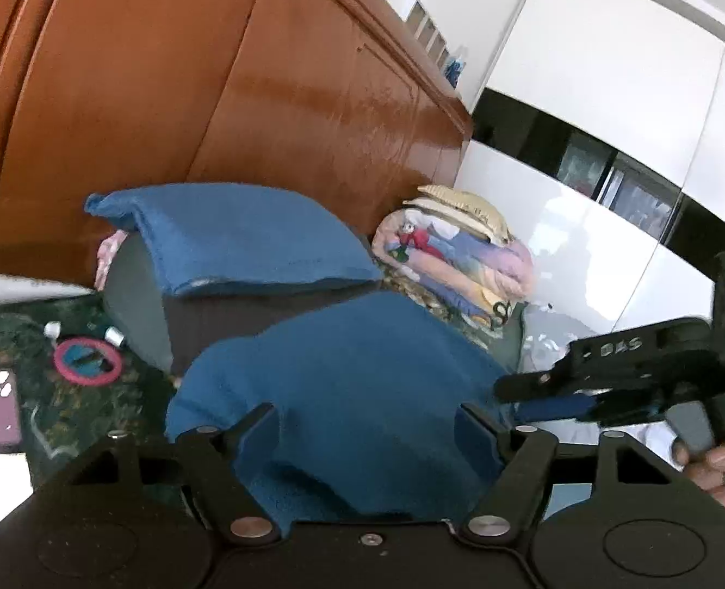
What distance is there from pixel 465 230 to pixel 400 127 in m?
0.32

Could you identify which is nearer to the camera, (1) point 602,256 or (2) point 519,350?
(2) point 519,350

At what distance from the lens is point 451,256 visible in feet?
3.42

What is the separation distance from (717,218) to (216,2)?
2.09m

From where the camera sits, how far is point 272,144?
1.927 ft

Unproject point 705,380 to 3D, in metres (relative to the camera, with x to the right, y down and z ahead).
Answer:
(0.185, 0.044, 0.157)

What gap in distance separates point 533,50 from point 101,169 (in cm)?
201.0

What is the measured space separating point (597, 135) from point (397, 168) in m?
1.20

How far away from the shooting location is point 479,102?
179.4 centimetres

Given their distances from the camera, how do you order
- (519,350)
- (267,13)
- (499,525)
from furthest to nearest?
(519,350) → (267,13) → (499,525)

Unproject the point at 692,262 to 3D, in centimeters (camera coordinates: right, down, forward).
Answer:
(153.9, -16.8, 143.7)

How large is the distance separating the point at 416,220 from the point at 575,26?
1.54 metres

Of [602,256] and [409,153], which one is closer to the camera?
[409,153]

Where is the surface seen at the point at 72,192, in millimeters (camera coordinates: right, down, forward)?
(-313, -113, 346)

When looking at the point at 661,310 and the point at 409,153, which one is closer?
the point at 409,153

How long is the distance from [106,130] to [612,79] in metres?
2.05

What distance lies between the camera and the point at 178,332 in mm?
353

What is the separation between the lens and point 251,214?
0.46m

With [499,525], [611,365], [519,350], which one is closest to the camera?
[499,525]

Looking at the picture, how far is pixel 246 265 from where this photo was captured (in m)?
0.38

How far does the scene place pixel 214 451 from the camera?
8.6 cm

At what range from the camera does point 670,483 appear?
0.06 metres

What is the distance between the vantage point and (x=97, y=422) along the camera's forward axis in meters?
0.27
